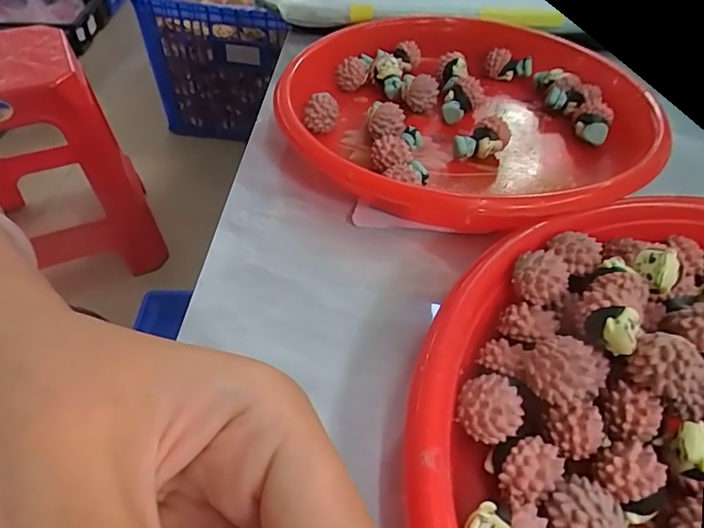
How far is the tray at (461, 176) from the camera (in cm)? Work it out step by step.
Endpoints: (277, 79), (667, 161)
Actual span ≈ 21.9 cm
Span in pixels = √((667 − 277)² + (161 − 79)²) = 399 px
Focal length ≈ 490 px
Distance from the camera = focal length × actual span / span in pixels = 490 × 21.9 / 399 = 26.9 cm
